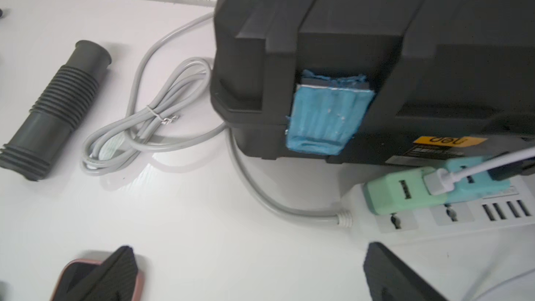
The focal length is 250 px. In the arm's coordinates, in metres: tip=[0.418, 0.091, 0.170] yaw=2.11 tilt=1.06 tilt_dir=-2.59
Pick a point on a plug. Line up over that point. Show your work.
Plug: at (397, 192)
Going straight down, the gripper lands at: (252, 281)
Offset right in the picture ≈ 0.113 m
Offset up in the picture ≈ 0.053 m
Picture right, in the arm's axes = (cos(yaw), sin(yaw)) = (cos(2.11), sin(2.11)) = (-0.513, 0.858)
Picture up, in the arm's axes = (-sin(yaw), cos(yaw)) = (-0.858, -0.513)
Move = offset right · picture right + offset up · picture up = 0.113 · (-0.513, 0.858) + 0.053 · (-0.858, -0.513) = (-0.103, 0.070) m
Target = tip + move = (0.418, 0.091) + (-0.103, 0.070) = (0.315, 0.161) m
Length of the move = √((-0.103)² + 0.070²) = 0.125 m
Lined up already (within 0.02 m)? 0.125 ≥ 0.02, so no
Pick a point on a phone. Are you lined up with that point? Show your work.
Phone: at (78, 268)
Going straight down, the gripper lands at: (252, 281)
Offset right in the picture ≈ -0.156 m
Offset up in the picture ≈ 0.006 m
Picture right, in the arm's axes = (cos(yaw), sin(yaw)) = (cos(2.11), sin(2.11)) = (-0.513, 0.858)
Picture up, in the arm's axes = (-sin(yaw), cos(yaw)) = (-0.858, -0.513)
Move = offset right · picture right + offset up · picture up = -0.156 · (-0.513, 0.858) + 0.006 · (-0.858, -0.513) = (0.075, -0.137) m
Target = tip + move = (0.418, 0.091) + (0.075, -0.137) = (0.493, -0.046) m
Length of the move = √(0.075² + (-0.137)²) = 0.156 m
Lined up (within 0.02 m)? 0.156 ≥ 0.02, so no
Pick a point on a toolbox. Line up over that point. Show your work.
Toolbox: at (443, 2)
Going straight down, the gripper lands at: (252, 281)
Offset right in the picture ≈ 0.103 m
Offset up in the picture ≈ 0.111 m
Picture right, in the arm's axes = (cos(yaw), sin(yaw)) = (cos(2.11), sin(2.11)) = (-0.513, 0.858)
Picture up, in the arm's axes = (-sin(yaw), cos(yaw)) = (-0.858, -0.513)
Move = offset right · picture right + offset up · picture up = 0.103 · (-0.513, 0.858) + 0.111 · (-0.858, -0.513) = (-0.148, 0.031) m
Target = tip + move = (0.418, 0.091) + (-0.148, 0.031) = (0.270, 0.122) m
Length of the move = √((-0.148)² + 0.031²) = 0.151 m
Lined up already (within 0.02 m)? 0.151 ≥ 0.02, so no
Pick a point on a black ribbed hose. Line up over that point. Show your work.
Black ribbed hose: at (27, 155)
Going straight down, the gripper lands at: (252, 281)
Offset right in the picture ≈ -0.228 m
Offset up in the picture ≈ 0.097 m
Picture right, in the arm's axes = (cos(yaw), sin(yaw)) = (cos(2.11), sin(2.11)) = (-0.513, 0.858)
Picture up, in the arm's axes = (-sin(yaw), cos(yaw)) = (-0.858, -0.513)
Move = offset right · picture right + offset up · picture up = -0.228 · (-0.513, 0.858) + 0.097 · (-0.858, -0.513) = (0.034, -0.245) m
Target = tip + move = (0.418, 0.091) + (0.034, -0.245) = (0.452, -0.154) m
Length of the move = √(0.034² + (-0.245)²) = 0.247 m
Lined up already (within 0.02 m)? 0.247 ≥ 0.02, so no
